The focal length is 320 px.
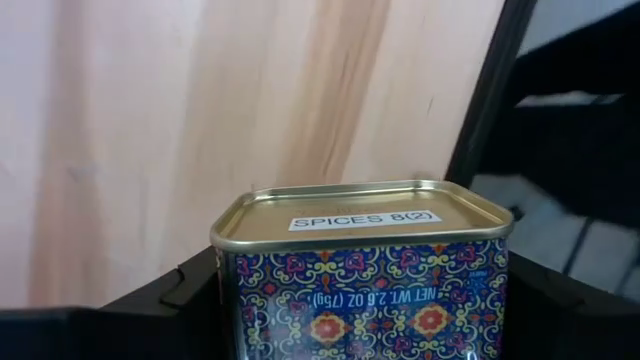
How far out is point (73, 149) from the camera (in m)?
0.12

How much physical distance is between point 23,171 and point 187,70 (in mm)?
72

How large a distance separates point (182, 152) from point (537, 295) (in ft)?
0.43

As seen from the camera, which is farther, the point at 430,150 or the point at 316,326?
the point at 430,150

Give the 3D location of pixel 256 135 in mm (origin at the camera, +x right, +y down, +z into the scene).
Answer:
(-30, -21, 145)

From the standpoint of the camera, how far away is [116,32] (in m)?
0.12

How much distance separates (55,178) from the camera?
0.12 m

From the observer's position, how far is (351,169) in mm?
165

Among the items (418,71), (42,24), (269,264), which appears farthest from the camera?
(418,71)

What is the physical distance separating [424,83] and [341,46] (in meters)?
0.05

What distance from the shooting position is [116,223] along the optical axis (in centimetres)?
13.6

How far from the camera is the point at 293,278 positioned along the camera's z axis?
0.07 meters

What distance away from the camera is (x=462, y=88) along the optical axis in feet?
0.57

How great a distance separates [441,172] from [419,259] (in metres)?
0.13

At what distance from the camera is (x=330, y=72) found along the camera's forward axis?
14.8 centimetres

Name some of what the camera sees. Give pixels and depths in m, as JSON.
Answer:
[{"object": "black frame rail", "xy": [490, 100], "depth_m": 0.181}, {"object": "blue patterned spice tin", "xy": [365, 275], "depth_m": 0.068}]

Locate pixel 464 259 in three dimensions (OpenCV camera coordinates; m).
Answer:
(0.030, 0.016, 0.069)
